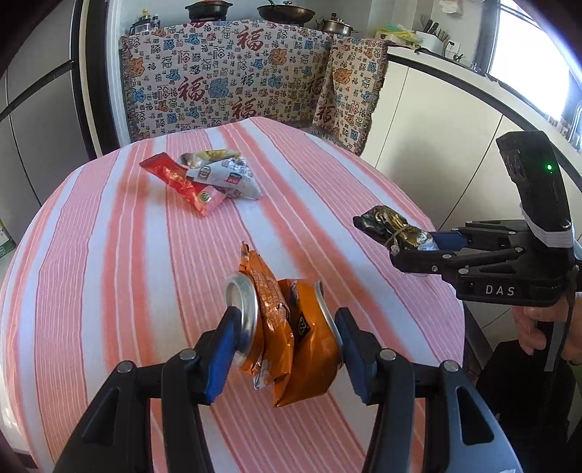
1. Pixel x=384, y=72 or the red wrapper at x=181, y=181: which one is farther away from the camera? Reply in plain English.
Comparing how far pixel x=384, y=72 and the red wrapper at x=181, y=181 are from the camera, the farther is pixel x=384, y=72.
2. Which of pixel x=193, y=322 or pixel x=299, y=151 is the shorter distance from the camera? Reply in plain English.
Of the two, pixel x=193, y=322 and pixel x=299, y=151, the one nearest the camera is pixel x=193, y=322.
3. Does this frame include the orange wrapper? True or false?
true
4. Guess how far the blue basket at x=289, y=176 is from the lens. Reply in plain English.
This image doesn't seem to have a blue basket in it.
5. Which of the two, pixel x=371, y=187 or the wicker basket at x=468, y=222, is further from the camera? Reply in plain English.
This image doesn't seem to have a wicker basket in it.
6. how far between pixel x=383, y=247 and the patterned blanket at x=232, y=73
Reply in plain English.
The vector from pixel x=383, y=247 to the patterned blanket at x=232, y=73 has a length of 37.9 inches.
